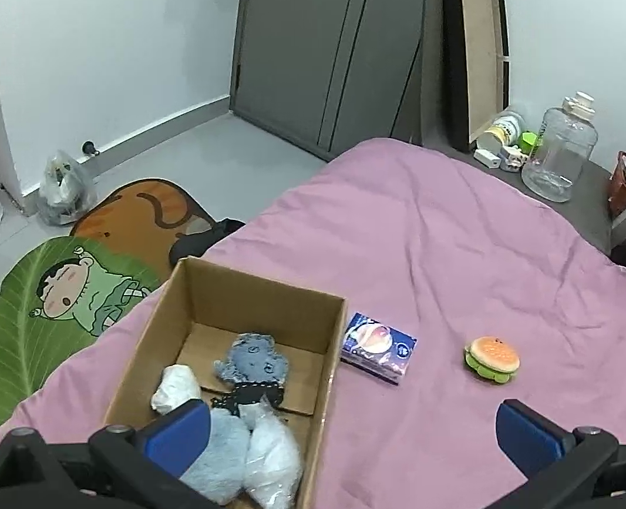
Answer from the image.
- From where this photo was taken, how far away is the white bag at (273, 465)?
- About 289 millimeters
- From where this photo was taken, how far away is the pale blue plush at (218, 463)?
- About 279 millimeters
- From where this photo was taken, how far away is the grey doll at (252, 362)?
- About 389 millimeters
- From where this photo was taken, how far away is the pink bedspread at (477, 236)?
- About 596 millimeters
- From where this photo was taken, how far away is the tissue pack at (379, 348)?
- About 428 millimeters
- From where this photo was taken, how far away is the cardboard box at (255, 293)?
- About 389 millimeters
